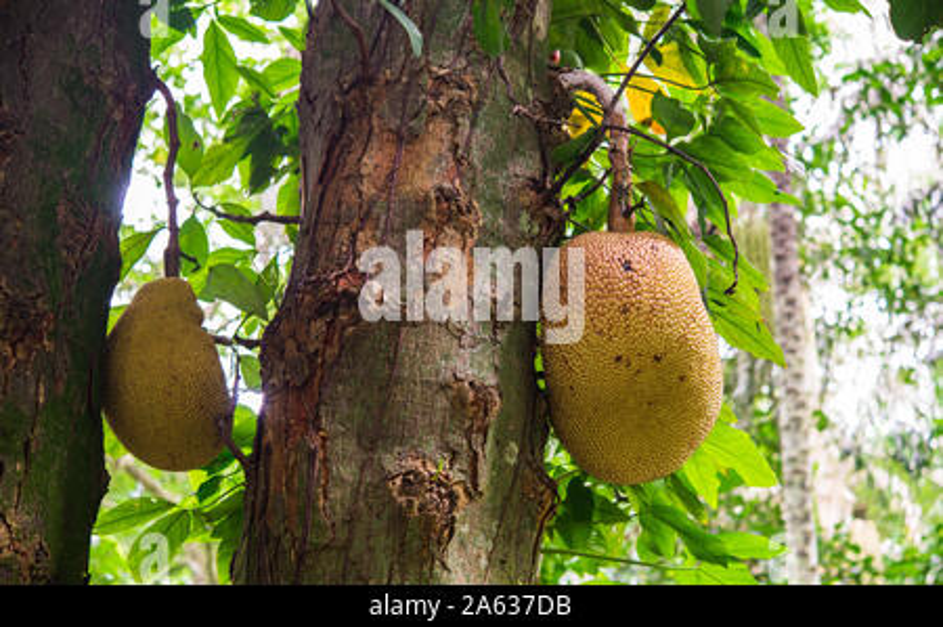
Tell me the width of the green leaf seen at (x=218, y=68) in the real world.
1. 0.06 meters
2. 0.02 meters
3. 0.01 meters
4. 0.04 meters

1.

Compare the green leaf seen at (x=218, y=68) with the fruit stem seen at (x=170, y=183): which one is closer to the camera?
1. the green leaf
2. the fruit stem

2.

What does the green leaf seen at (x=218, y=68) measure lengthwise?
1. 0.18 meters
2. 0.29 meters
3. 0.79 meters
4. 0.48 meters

1.

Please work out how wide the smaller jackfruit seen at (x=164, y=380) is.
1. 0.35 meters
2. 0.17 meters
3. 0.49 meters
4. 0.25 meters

2.

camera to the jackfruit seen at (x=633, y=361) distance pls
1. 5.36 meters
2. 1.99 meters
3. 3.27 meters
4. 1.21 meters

2.

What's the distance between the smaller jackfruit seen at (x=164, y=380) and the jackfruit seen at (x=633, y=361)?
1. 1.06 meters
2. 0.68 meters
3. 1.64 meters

2.

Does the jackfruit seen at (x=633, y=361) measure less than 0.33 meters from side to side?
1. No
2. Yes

2.

